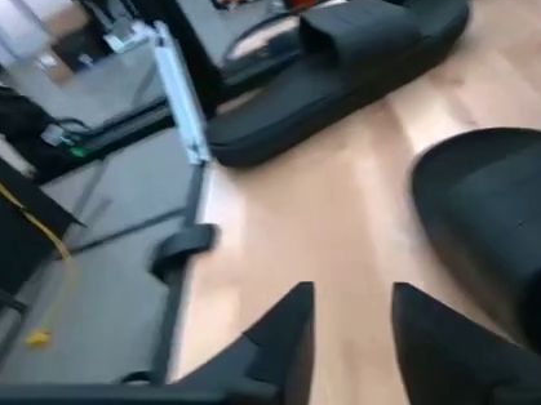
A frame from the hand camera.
How far should the hand move laterally to line up with the black slide @ <375, 41> in cm? Format: JSON Use signs: + is right. -> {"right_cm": 4.0}
how far ahead along the gripper direction is the black slide @ <375, 41>
I need it in cm. Format: JSON -> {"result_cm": 27.4}
Vertical offset of the black slide @ <375, 41> w.r.t. gripper axis, gripper frame. I need it in cm. Format: JSON Use signs: + is down. -> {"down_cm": -7.8}
